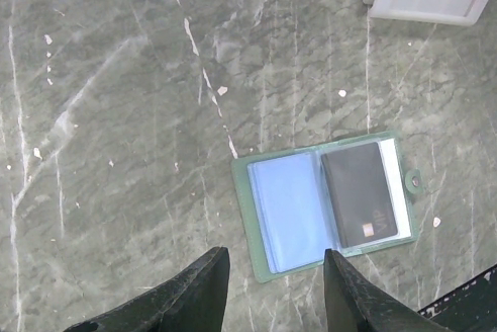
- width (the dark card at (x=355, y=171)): 52mm
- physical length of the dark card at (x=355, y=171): 85mm
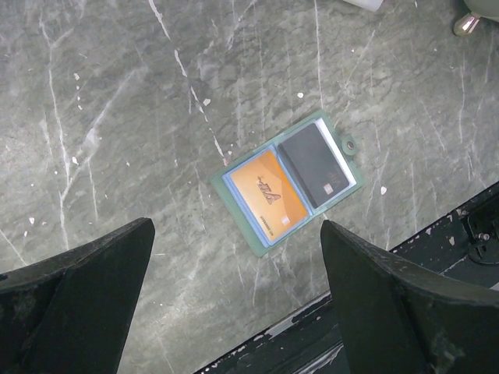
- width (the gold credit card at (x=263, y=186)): 54mm
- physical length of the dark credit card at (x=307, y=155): 86mm
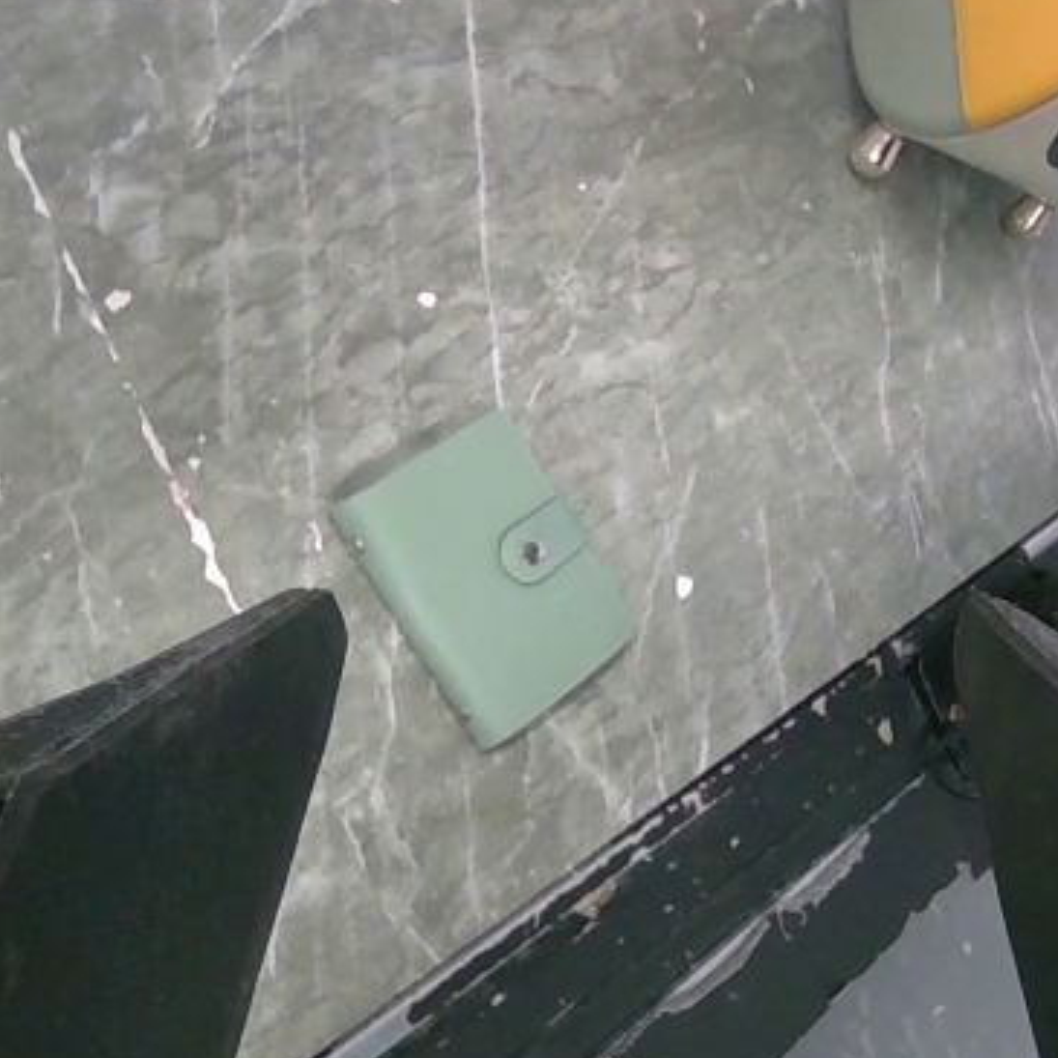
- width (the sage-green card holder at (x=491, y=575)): 79mm
